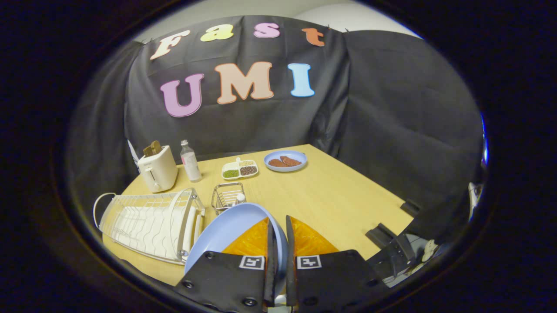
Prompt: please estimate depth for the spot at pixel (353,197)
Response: about 40.1cm

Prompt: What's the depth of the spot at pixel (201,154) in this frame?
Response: about 82.1cm

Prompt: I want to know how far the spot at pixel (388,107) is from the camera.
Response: about 61.9cm

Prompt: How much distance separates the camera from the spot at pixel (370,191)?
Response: about 41.5cm

